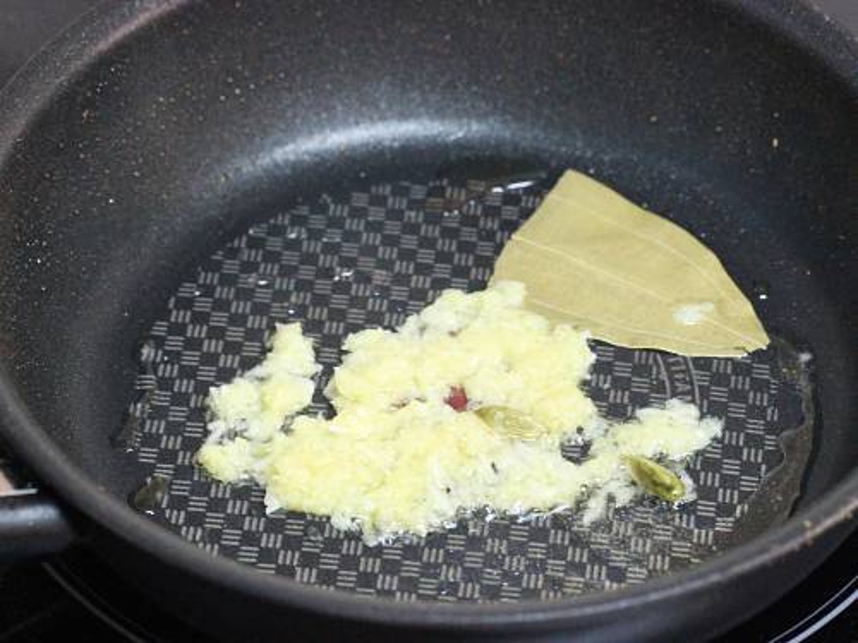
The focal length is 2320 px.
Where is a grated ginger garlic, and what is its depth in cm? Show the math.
Pixel: (435, 420)
Endpoints: (213, 431), (718, 420)
Span in the image = √((718 − 213)² + (431 − 420)²) = 505 px
Actual span ≈ 11.8 cm
Depth = focal length × actual span / span in the image = 2320 × 11.8 / 505 = 54.2 cm
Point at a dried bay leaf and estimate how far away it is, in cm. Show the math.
Pixel: (627, 276)
Endpoints: (520, 228), (767, 342)
Span in the image = √((767 − 520)² + (342 − 228)²) = 272 px
Actual span ≈ 6.8 cm
Depth = focal length × actual span / span in the image = 2320 × 6.8 / 272 = 58.0 cm
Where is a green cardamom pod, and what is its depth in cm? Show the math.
Pixel: (654, 479)
Endpoints: (623, 456), (682, 496)
Span in the image = √((682 − 623)² + (496 − 456)²) = 71 px
Actual span ≈ 1.6 cm
Depth = focal length × actual span / span in the image = 2320 × 1.6 / 71 = 52.3 cm
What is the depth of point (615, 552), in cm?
52.4
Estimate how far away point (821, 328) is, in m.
0.575
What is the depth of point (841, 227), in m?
0.587
